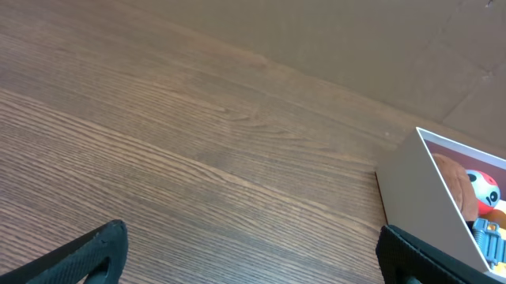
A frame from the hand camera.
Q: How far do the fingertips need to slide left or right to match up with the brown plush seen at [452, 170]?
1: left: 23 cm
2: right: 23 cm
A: 2
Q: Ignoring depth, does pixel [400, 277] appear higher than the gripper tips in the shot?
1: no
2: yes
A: 1
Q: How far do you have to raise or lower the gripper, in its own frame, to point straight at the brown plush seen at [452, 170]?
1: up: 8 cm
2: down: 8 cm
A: 2
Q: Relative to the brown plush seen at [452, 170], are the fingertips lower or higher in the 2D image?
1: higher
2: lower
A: 2
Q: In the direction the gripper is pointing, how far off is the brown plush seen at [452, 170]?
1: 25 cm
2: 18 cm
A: 2
